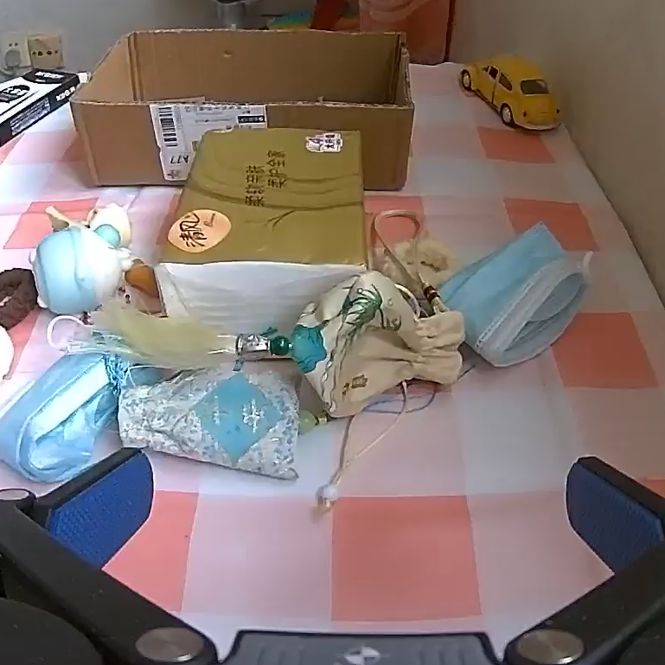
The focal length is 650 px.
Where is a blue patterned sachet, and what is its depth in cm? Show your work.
Position in the image: (219, 418)
Edge pixels: (118, 421), (314, 421)
Span in the image = 314 - 118 = 196 px
True span ≈ 8.5 cm
Distance = focal length × true span / span in the image = 650 × 8.5 / 196 = 28.2 cm
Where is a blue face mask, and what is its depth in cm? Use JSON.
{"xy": [54, 412], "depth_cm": 24.4}
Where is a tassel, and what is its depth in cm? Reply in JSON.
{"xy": [175, 336], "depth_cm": 26.0}
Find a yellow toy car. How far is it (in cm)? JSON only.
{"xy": [515, 90], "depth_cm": 50.5}
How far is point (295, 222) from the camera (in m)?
0.297
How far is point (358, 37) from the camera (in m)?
0.481
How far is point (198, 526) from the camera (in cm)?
24.6
